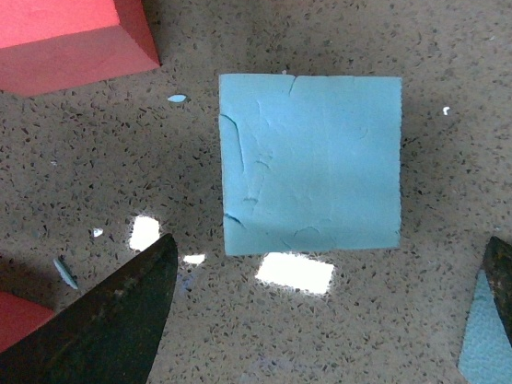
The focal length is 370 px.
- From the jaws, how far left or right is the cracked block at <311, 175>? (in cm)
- left by 0.4 cm
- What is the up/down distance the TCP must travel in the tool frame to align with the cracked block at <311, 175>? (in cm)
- up by 0.7 cm
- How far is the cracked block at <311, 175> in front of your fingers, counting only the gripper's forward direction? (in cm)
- 2.9 cm
